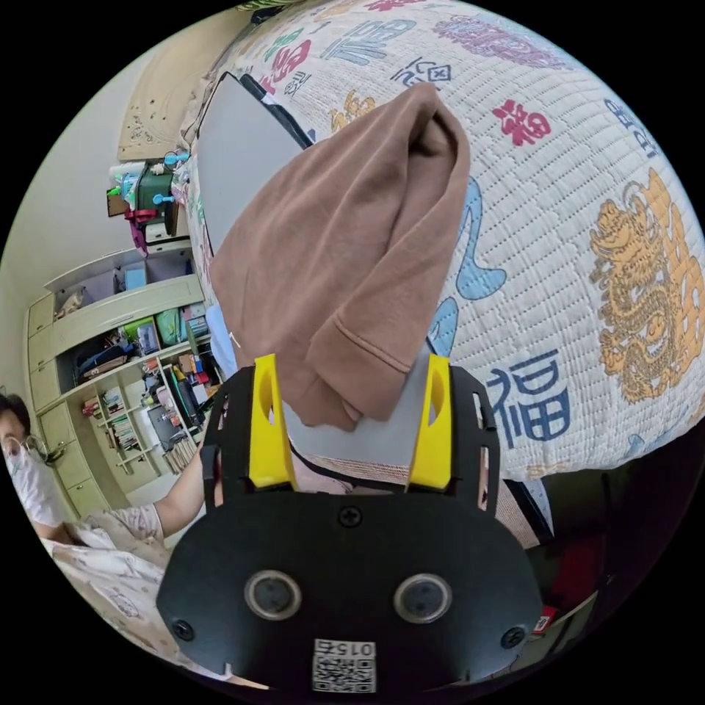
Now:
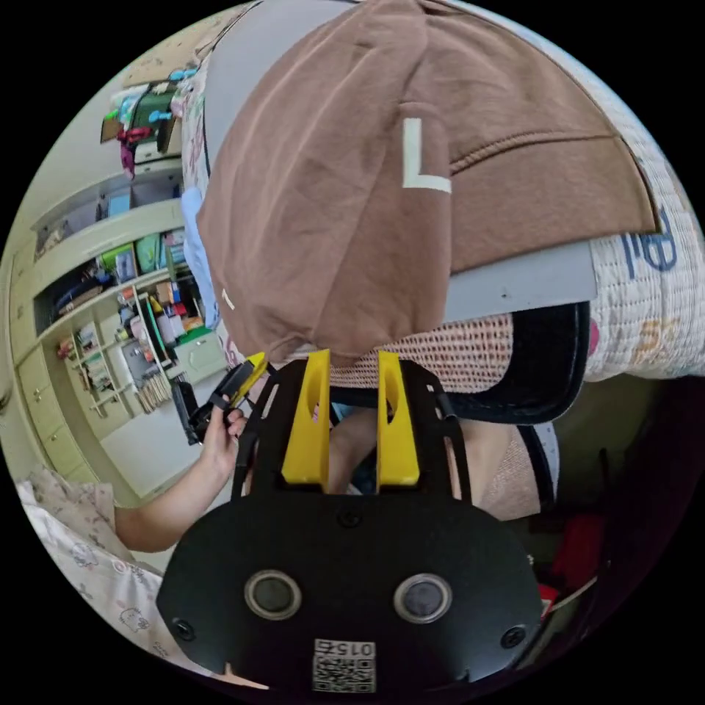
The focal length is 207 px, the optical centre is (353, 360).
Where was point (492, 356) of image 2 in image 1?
hidden
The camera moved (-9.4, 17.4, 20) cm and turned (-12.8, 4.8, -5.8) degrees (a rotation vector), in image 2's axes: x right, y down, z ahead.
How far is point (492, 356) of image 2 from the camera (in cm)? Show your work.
Same point in image 1: hidden, so can't triangulate
Depth ~ 22.6 cm
